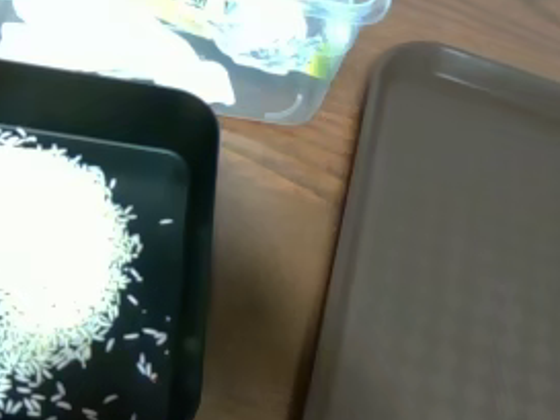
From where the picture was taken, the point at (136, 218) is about 35 centimeters away.
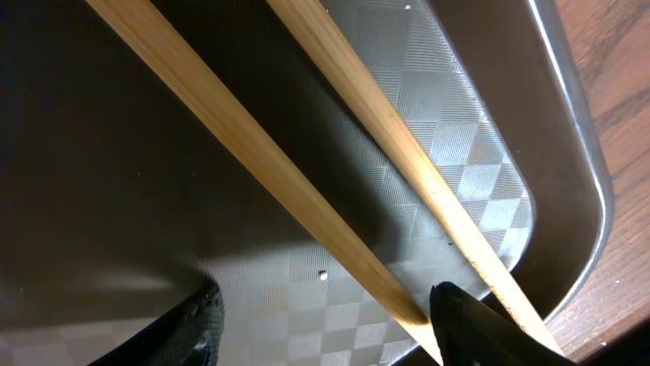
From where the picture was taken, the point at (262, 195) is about 8 centimeters away.
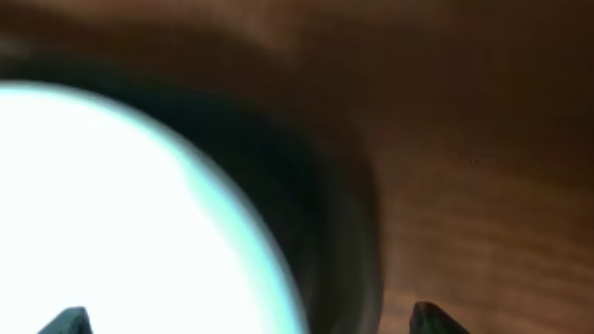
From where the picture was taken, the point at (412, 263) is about 17 centimeters away.
